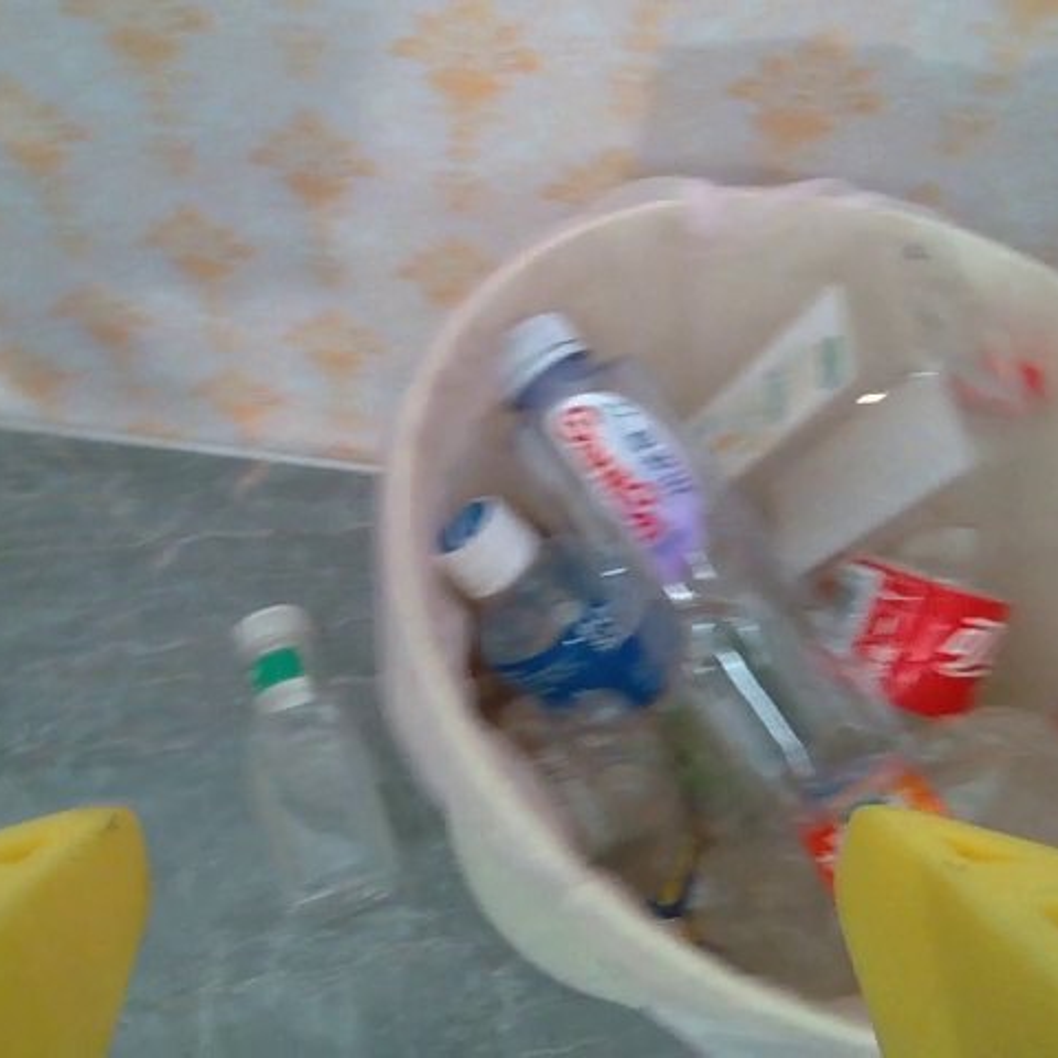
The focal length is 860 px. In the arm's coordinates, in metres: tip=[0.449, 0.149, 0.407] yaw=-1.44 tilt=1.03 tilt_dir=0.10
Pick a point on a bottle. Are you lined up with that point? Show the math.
Bottle: at (307, 759)
Spot straight below the gripper: (455, 1022)
Gap right in the picture ≈ -0.077 m
Gap up in the picture ≈ 0.114 m
Picture right, in the arm's axes = (cos(yaw), sin(yaw)) = (cos(-1.44), sin(-1.44)) = (0.130, -0.991)
Picture up, in the arm's axes = (-sin(yaw), cos(yaw)) = (0.991, 0.130)
Move = gap right × picture right + gap up × picture up = -0.077 × (0.130, -0.991) + 0.114 × (0.991, 0.130) = (0.103, 0.091) m
Goal = tip + move = (0.449, 0.149) + (0.103, 0.091) = (0.552, 0.240) m
Distance to move = √(0.103² + 0.091²) = 0.137 m
Lined up (within 0.02 m)? 0.137 ≥ 0.02, so no
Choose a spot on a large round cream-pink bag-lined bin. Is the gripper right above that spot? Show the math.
Large round cream-pink bag-lined bin: at (684, 276)
Spot straight below the gripper: (455, 1022)
Gap right in the picture ≈ 0.075 m
Gap up in the picture ≈ 0.219 m
Picture right, in the arm's axes = (cos(yaw), sin(yaw)) = (cos(-1.44), sin(-1.44)) = (0.130, -0.991)
Picture up, in the arm's axes = (-sin(yaw), cos(yaw)) = (0.991, 0.130)
Move = gap right × picture right + gap up × picture up = 0.075 × (0.130, -0.991) + 0.219 × (0.991, 0.130) = (0.227, -0.046) m
Goal = tip + move = (0.449, 0.149) + (0.227, -0.046) = (0.676, 0.103) m
Distance to move = √(0.227² + (-0.046)²) = 0.232 m
Lined up (within 0.02 m)? 0.232 ≥ 0.02, so no
